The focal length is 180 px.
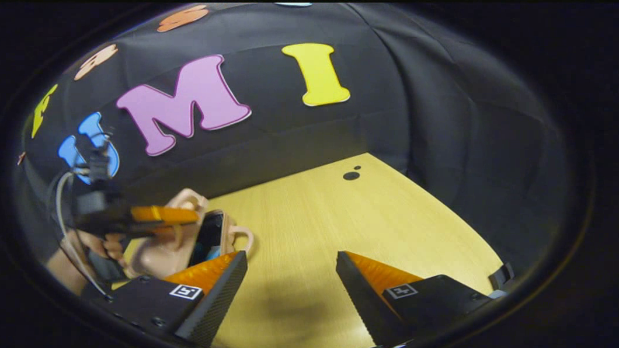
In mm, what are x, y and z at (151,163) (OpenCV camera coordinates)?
(-544, -70, 424)

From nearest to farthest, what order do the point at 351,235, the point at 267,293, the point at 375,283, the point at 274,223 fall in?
1. the point at 375,283
2. the point at 267,293
3. the point at 351,235
4. the point at 274,223

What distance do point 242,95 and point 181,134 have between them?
228mm

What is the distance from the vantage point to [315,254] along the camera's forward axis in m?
0.346

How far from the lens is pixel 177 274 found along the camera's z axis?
0.224ft

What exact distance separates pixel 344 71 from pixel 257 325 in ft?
2.589

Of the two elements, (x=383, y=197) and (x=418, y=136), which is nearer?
(x=383, y=197)

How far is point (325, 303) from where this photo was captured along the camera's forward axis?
229 mm

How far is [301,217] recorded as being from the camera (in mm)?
466

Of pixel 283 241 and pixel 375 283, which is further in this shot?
pixel 283 241

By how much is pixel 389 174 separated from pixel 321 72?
431mm

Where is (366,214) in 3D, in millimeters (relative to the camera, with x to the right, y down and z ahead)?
(147, 111, 422)

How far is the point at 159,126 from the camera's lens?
36.9 cm

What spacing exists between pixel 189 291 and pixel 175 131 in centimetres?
54.7

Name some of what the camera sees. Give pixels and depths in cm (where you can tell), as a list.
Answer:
- cable (58, 204)
- suitcase (163, 257)
- table (350, 228): 39.3 cm

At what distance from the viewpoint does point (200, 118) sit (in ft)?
1.380

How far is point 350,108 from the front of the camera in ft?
1.859

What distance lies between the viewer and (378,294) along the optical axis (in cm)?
6.5
